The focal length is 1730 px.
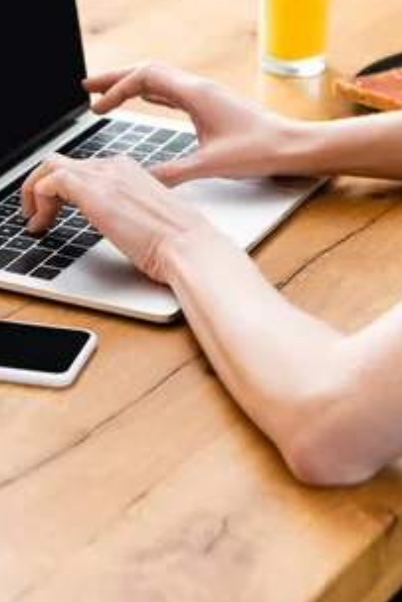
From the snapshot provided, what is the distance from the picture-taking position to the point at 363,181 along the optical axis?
1.48 meters

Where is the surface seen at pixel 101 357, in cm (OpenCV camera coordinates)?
(-7, 4, 120)

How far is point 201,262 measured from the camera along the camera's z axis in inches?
48.5

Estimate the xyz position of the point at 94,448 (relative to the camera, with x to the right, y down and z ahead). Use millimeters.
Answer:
(-68, 93, 1101)

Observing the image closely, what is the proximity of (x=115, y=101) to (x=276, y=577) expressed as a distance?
0.62 metres

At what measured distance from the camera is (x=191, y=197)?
141 cm

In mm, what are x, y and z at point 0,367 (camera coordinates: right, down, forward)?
(-135, 45, 1169)

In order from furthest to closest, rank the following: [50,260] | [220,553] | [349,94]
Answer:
[349,94]
[50,260]
[220,553]

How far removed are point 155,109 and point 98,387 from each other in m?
0.48

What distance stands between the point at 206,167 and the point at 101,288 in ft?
0.66

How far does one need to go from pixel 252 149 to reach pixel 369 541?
1.59 ft

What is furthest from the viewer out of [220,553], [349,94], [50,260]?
[349,94]

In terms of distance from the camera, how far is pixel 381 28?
5.84 ft

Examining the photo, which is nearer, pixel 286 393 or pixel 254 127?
pixel 286 393

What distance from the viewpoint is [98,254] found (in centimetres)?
131

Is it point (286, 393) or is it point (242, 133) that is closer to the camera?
point (286, 393)

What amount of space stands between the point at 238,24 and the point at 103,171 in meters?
0.50

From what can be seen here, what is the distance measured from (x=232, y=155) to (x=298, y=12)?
1.00ft

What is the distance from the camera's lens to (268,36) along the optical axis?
5.51 feet

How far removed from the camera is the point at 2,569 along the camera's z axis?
991 millimetres

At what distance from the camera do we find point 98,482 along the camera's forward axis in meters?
1.07

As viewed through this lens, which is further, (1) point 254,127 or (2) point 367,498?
(1) point 254,127

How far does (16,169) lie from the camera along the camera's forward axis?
1.44m
